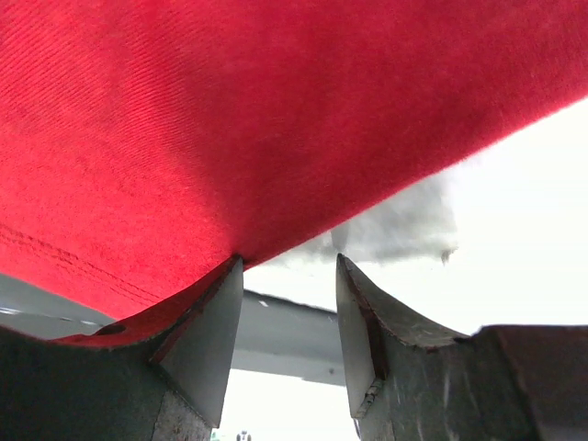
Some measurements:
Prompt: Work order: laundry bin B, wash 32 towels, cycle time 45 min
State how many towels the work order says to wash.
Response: 32 towels

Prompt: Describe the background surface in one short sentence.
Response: The background is a bright white surface with a grey strip across it.

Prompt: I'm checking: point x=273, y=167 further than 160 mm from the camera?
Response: No

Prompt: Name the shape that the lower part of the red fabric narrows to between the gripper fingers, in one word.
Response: Point

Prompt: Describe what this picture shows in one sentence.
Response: A close-up, slightly blurry view shows a red cloth hanging by the dark fingers of a gripper, with a bright white surface and a grey strip behind it.

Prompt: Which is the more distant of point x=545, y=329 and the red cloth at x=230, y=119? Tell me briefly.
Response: the red cloth at x=230, y=119

